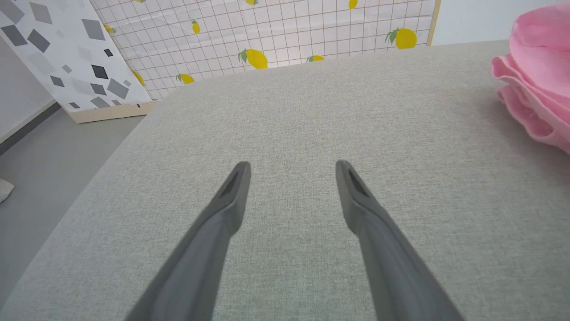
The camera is 17.3cm above the table.
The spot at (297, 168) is 0.0cm above the table.
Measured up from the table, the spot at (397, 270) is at 10.4cm.
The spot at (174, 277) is 11.8cm above the table.
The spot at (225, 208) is 10.8cm above the table.
